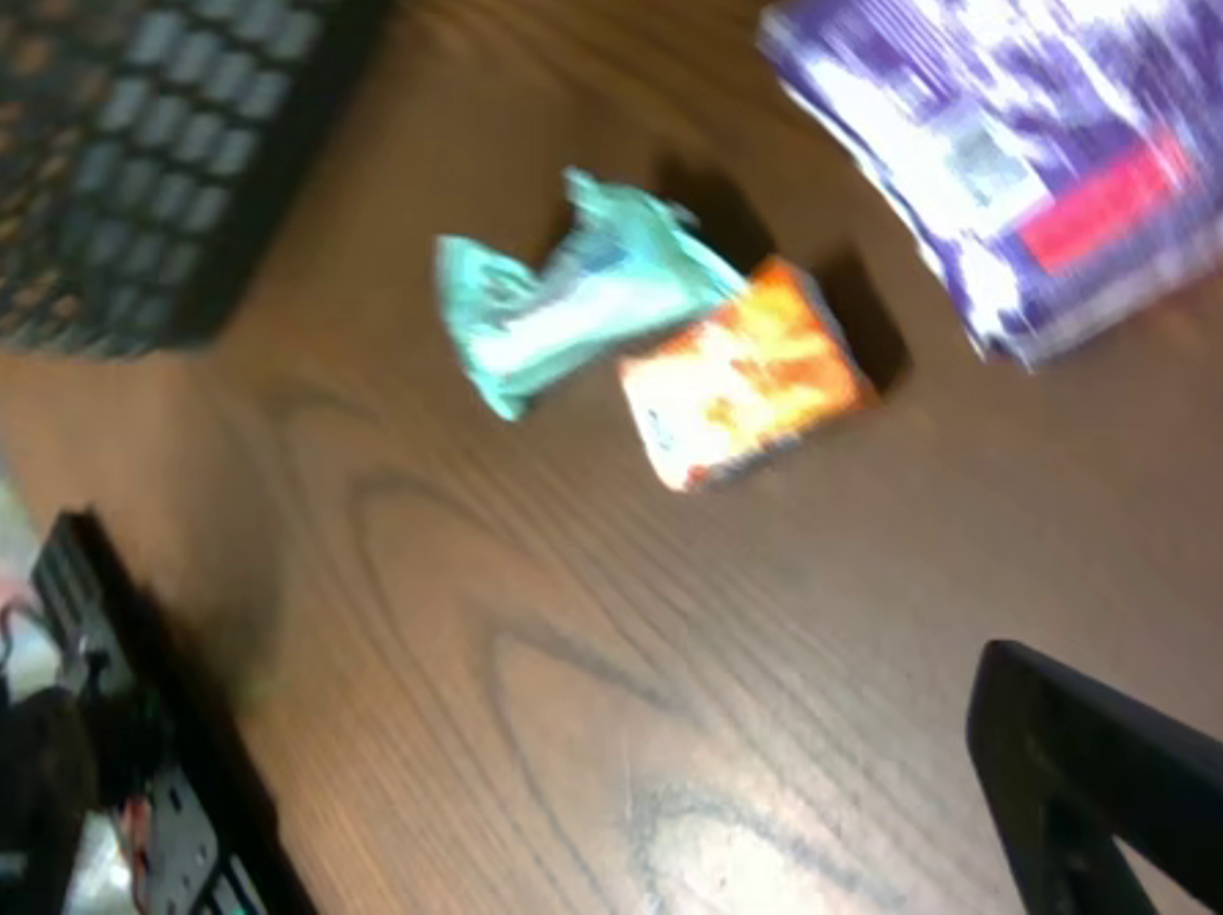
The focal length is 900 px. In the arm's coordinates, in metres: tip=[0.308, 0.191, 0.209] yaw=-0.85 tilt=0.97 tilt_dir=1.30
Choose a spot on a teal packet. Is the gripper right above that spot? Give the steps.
Teal packet: pixel (636, 278)
Where the gripper would land: (976, 730)
Error right in the image ≈ -0.080 m
Error up in the image ≈ 0.153 m
Image right, in the arm's axes = (cos(yaw), sin(yaw)) = (cos(-0.85), sin(-0.85)) = (0.660, -0.751)
Image up, in the arm's axes = (-sin(yaw), cos(yaw)) = (0.751, 0.660)
Move = error right * image right + error up * image up = -0.080 * (0.660, -0.751) + 0.153 * (0.751, 0.660) = (0.062, 0.161) m
Goal = tip + move = (0.308, 0.191) + (0.062, 0.161) = (0.370, 0.352) m
Distance to move = sqrt(0.062^2 + 0.161^2) = 0.173 m
Lined up (within 0.02 m)? 0.173 >= 0.02, so no
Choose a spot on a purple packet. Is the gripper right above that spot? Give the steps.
Purple packet: pixel (1100, 89)
Where the gripper would land: (976, 730)
Error right in the image ≈ 0.064 m
Error up in the image ≈ 0.146 m
Image right, in the arm's axes = (cos(yaw), sin(yaw)) = (cos(-0.85), sin(-0.85)) = (0.660, -0.751)
Image up, in the arm's axes = (-sin(yaw), cos(yaw)) = (0.751, 0.660)
Move = error right * image right + error up * image up = 0.064 * (0.660, -0.751) + 0.146 * (0.751, 0.660) = (0.152, 0.048) m
Goal = tip + move = (0.308, 0.191) + (0.152, 0.048) = (0.460, 0.239) m
Distance to move = sqrt(0.152^2 + 0.048^2) = 0.159 m
Lined up (within 0.02 m)? 0.159 >= 0.02, so no
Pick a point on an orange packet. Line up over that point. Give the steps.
Orange packet: pixel (751, 377)
Where the gripper would land: (976, 730)
Error right in the image ≈ -0.045 m
Error up in the image ≈ 0.108 m
Image right, in the arm's axes = (cos(yaw), sin(yaw)) = (cos(-0.85), sin(-0.85)) = (0.660, -0.751)
Image up, in the arm's axes = (-sin(yaw), cos(yaw)) = (0.751, 0.660)
Move = error right * image right + error up * image up = -0.045 * (0.660, -0.751) + 0.108 * (0.751, 0.660) = (0.051, 0.105) m
Goal = tip + move = (0.308, 0.191) + (0.051, 0.105) = (0.359, 0.296) m
Distance to move = sqrt(0.051^2 + 0.105^2) = 0.117 m
Lined up before the move (within 0.02 m)? 0.117 >= 0.02, so no
